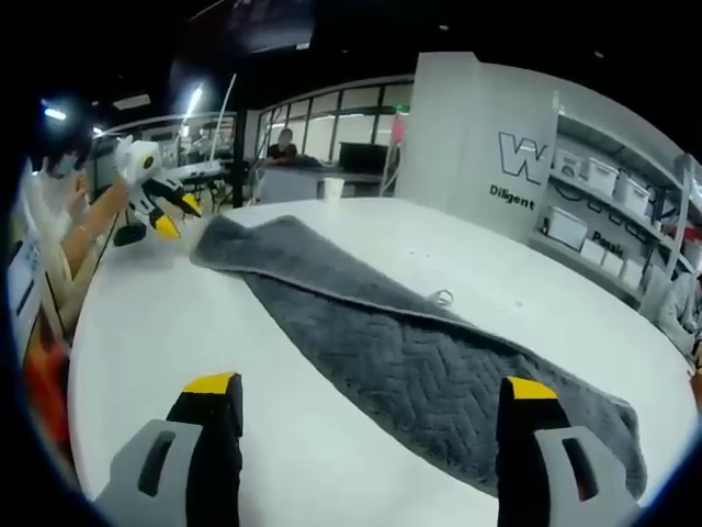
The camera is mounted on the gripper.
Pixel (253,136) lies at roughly 5.021 m from the camera.
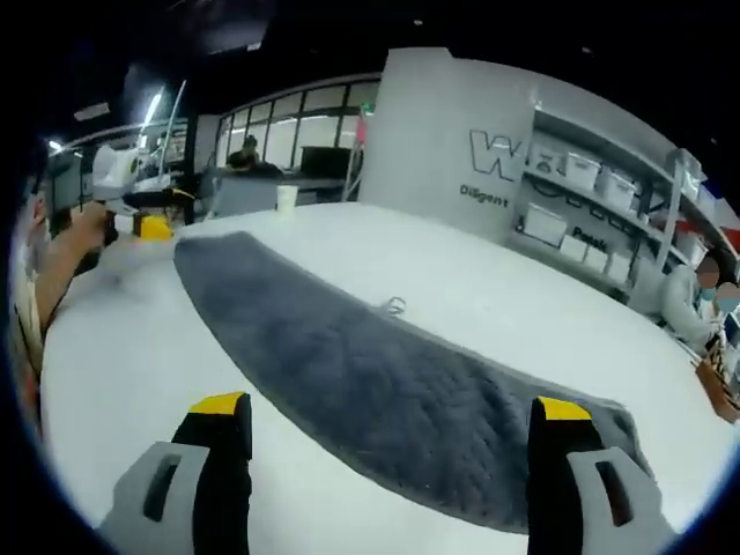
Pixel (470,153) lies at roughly 2.176 m from the camera.
